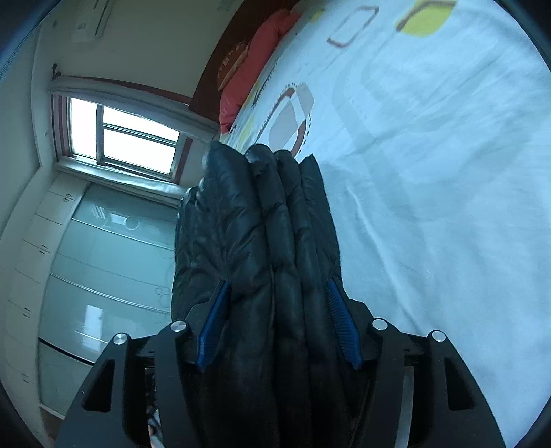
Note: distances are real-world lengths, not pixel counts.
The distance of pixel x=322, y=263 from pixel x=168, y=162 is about 257 centimetres.
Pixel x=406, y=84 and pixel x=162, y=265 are 246 centimetres apart.
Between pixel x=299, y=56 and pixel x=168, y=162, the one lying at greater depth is pixel x=168, y=162.
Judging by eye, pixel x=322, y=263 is 13 centimetres from the camera.
